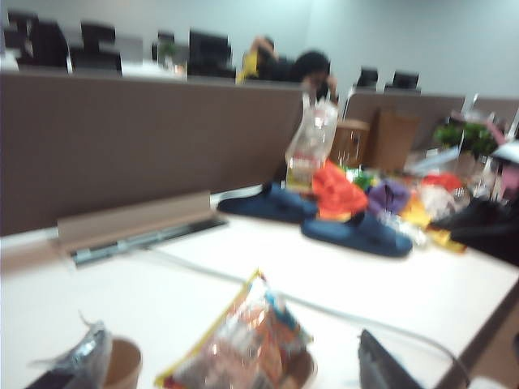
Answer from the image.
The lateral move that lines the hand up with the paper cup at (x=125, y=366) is 6.2 inches left.
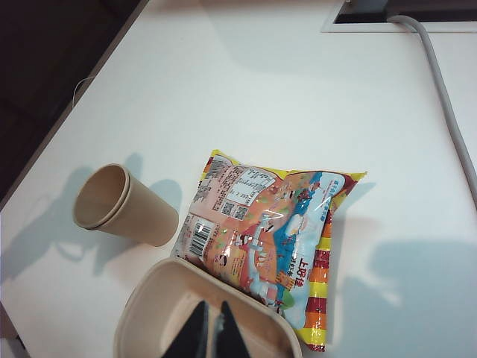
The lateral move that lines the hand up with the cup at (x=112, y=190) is 5.9 inches left.
